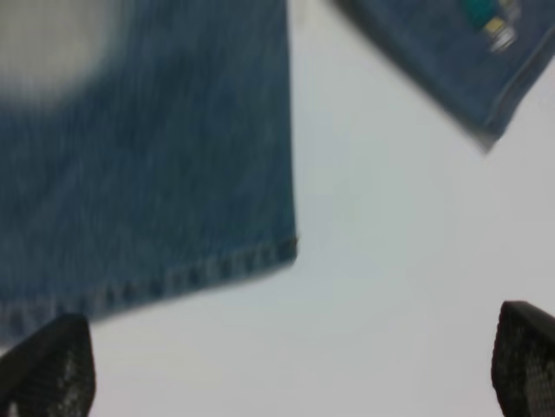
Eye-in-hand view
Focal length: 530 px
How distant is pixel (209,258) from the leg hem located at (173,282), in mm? 25 millimetres
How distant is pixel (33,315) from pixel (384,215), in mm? 233 millimetres
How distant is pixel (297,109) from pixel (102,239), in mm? 147 millimetres
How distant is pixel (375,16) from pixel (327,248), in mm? 163 millimetres
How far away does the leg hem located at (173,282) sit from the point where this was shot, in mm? 311 millimetres
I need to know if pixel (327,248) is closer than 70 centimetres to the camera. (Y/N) Y
